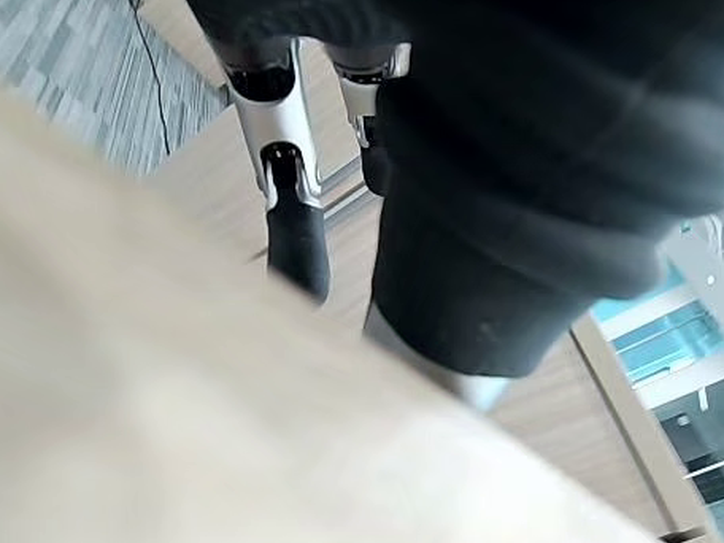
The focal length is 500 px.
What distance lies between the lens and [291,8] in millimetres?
79

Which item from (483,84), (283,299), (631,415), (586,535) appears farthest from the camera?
(631,415)

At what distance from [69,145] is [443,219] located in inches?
1.72

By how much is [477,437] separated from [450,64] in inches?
2.13

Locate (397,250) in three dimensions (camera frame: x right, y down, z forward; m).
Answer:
(0.005, -0.003, 0.072)

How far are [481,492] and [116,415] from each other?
53 mm

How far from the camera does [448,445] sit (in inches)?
2.74

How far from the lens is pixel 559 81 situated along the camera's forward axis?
0.148ft

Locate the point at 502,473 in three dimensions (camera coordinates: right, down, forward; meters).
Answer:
(0.024, 0.034, 0.079)

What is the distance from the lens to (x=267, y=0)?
7.8cm

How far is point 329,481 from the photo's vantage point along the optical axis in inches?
2.41

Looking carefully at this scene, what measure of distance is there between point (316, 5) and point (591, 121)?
1.84 inches

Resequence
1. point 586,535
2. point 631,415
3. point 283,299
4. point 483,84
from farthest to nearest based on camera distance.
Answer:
point 631,415, point 586,535, point 283,299, point 483,84

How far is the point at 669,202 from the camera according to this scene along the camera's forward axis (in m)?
0.046

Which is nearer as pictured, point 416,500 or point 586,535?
point 416,500

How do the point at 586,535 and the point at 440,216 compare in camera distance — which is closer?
the point at 440,216

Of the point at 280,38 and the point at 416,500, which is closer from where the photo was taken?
the point at 416,500

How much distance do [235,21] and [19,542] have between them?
80 mm

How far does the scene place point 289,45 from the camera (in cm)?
13.6

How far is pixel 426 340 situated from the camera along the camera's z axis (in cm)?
6.8

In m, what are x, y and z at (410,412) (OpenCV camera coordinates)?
(0.007, 0.019, 0.067)

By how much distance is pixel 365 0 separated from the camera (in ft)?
0.228
